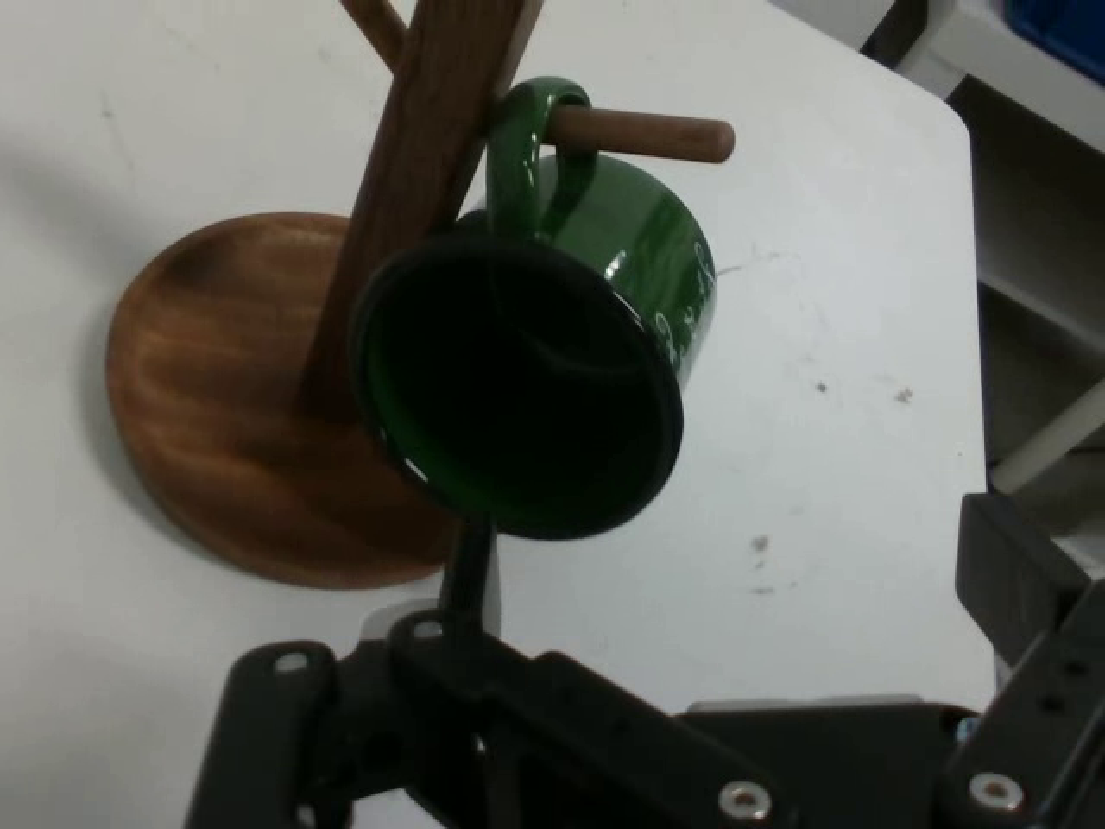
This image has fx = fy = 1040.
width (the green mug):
0.074 m
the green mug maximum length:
0.108 m
